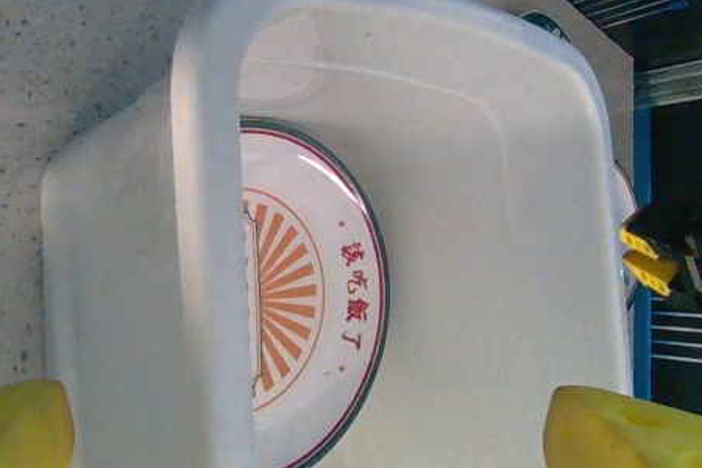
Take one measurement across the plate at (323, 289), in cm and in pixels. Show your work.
True span ≈ 16.8 cm
Edge pixels: (310, 138), (324, 454)
Span in pixels = √((324 - 310)² + (454 - 138)²) = 316 px
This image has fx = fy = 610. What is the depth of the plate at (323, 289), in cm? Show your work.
Distance from the camera = focal length × true span / span in pixels = 610 × 16.8 / 316 = 32.4 cm
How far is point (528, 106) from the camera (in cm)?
28.4
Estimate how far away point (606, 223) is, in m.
0.28
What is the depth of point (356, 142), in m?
0.34
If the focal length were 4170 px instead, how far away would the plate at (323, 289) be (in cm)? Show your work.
Distance from the camera = focal length × true span / span in pixels = 4170 × 16.8 / 316 = 221.7 cm
